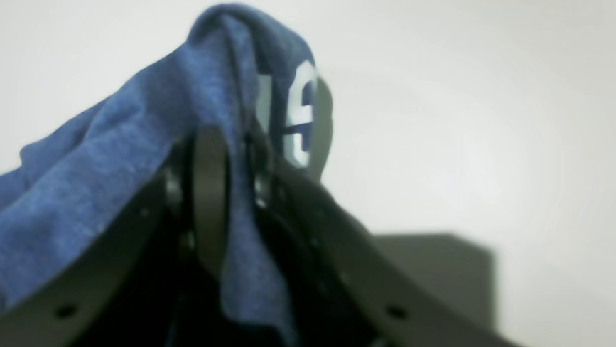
Of the point at 388,12 and the point at 548,199, is the latter farther from the camera?
Answer: no
Of the point at 348,20 and the point at 579,21, is the latter farther from the camera?
Answer: no
Estimate depth: the point at 355,102. No need to be exact.
Answer: 164mm
How far does the camera sit from the point at 441,276? No need to be exact.
Answer: 146mm
Depth to the point at 330,91, please. No need to be exact.
Answer: 168mm
